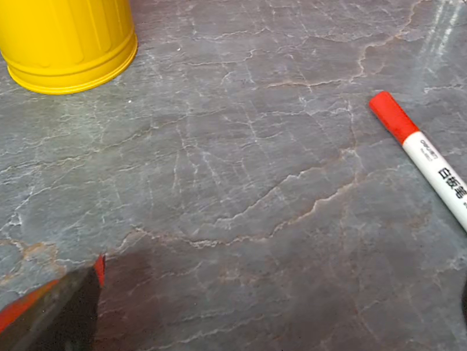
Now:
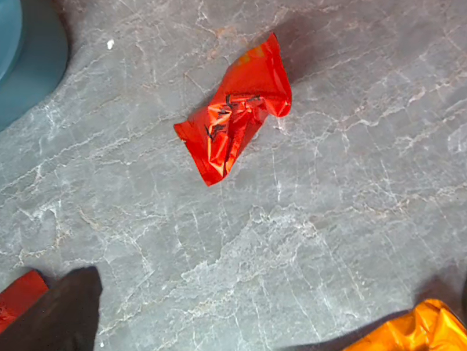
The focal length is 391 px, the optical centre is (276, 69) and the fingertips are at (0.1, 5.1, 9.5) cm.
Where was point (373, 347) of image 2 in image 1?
out of view
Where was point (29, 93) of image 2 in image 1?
out of view
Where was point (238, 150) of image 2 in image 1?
out of view
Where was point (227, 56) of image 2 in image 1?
[22, 292]
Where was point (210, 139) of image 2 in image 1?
out of view
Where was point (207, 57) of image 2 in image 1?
out of view
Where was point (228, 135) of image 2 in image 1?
out of view
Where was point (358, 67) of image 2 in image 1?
[226, 348]
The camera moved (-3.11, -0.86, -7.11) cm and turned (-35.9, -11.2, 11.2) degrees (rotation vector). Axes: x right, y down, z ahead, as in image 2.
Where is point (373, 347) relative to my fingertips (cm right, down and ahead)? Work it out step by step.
Match in image 1: out of view, so can't triangulate
Estimated depth ≈ 23.2 cm
Right of the camera ≈ 5.8 cm
Down from the camera ≈ 15.4 cm
From the fingertips = (right, down, depth) - fingertips = (5.8, 15.4, 23.2) - (0.1, 5.1, 9.5) = (5.7, 10.3, 13.7) cm
Between the fingers? no
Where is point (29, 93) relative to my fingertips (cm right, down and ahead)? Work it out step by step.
Match in image 1: out of view, so can't triangulate
Estimated depth ≈ 29.0 cm
Right of the camera = (x - centre x) × depth / focal length = (29 - 276) × 29.0 / 391 = -18.3 cm
Down from the camera = (y - centre y) × depth / focal length = (93 - 69) × 29.0 / 391 = 1.8 cm
From the fingertips = (right, down, depth) - fingertips = (-18.3, 1.8, 29.0) - (0.1, 5.1, 9.5) = (-18.4, -3.3, 19.5) cm
Between the fingers? no
